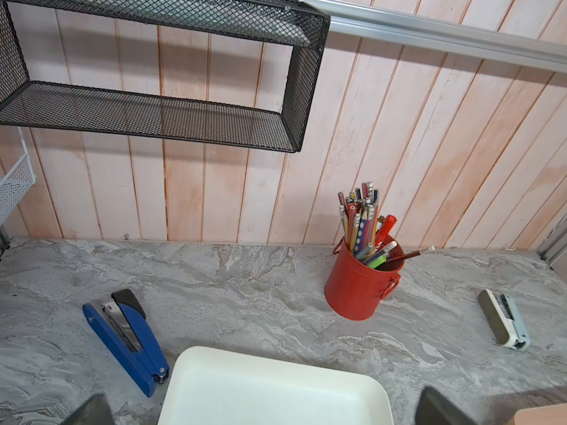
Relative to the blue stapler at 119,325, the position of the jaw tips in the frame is lower.
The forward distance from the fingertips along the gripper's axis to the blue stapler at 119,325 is 10 inches.
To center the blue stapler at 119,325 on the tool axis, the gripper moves 8 inches to the left and 8 inches down.
